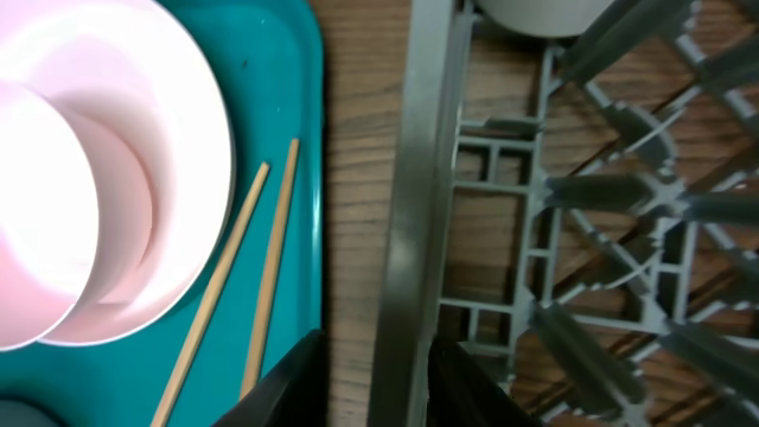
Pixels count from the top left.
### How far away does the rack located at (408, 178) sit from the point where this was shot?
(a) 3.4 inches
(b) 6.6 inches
(a) 3.4 inches

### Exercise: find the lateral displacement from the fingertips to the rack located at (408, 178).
Right by 0.3 inches

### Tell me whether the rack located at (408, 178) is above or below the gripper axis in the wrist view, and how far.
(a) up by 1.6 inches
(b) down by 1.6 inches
(a) up by 1.6 inches

